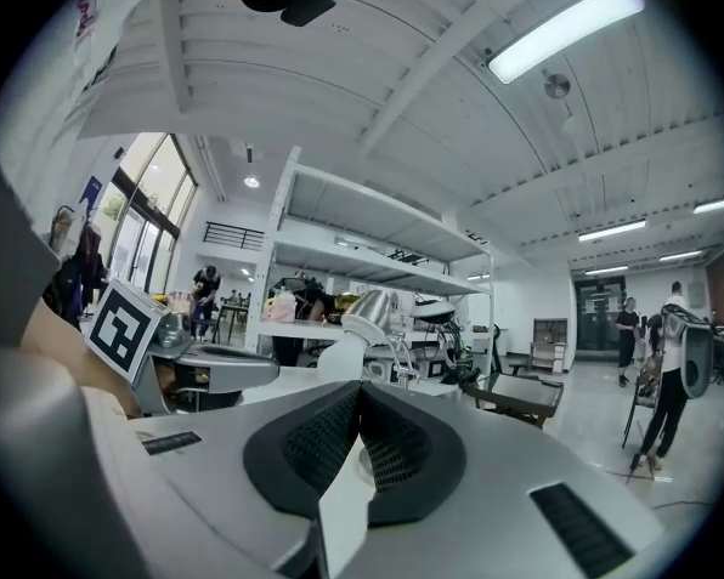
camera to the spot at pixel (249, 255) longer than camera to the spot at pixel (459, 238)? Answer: Yes.
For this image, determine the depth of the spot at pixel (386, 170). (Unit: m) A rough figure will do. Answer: 1.8 meters or so.
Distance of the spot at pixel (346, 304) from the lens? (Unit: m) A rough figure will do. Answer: It's 1.2 meters away.
